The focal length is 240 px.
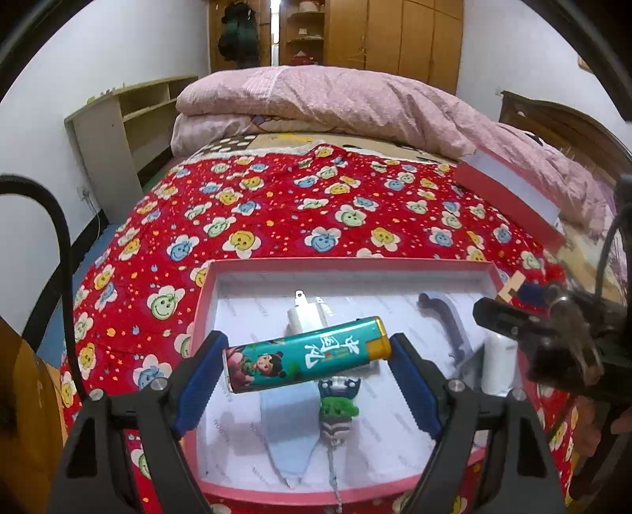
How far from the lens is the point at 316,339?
0.359 feet

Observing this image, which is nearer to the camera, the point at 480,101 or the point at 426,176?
the point at 426,176

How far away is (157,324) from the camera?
0.18 meters

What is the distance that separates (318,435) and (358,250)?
0.587ft

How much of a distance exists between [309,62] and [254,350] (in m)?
3.21

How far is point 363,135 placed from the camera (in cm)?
61.1

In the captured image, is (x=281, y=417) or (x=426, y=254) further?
(x=426, y=254)

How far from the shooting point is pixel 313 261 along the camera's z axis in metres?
0.20

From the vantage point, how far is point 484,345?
15.6 centimetres

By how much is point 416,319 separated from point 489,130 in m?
0.78

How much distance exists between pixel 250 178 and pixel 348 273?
251 mm

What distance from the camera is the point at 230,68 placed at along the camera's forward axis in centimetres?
211.8

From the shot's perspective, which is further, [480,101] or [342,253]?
[480,101]

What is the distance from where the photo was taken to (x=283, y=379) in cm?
10.1

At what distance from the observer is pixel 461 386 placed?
6.7 centimetres

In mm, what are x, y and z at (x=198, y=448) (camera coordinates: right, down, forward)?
(-73, 121, 119)

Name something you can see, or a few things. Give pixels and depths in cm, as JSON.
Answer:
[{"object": "tray", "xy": [205, 300], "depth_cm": 17.6}, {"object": "white charger", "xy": [301, 316], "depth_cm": 17.1}, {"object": "blue pouch", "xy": [291, 428], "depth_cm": 13.3}]

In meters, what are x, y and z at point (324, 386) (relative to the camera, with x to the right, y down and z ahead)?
(0.013, 0.079, 0.151)
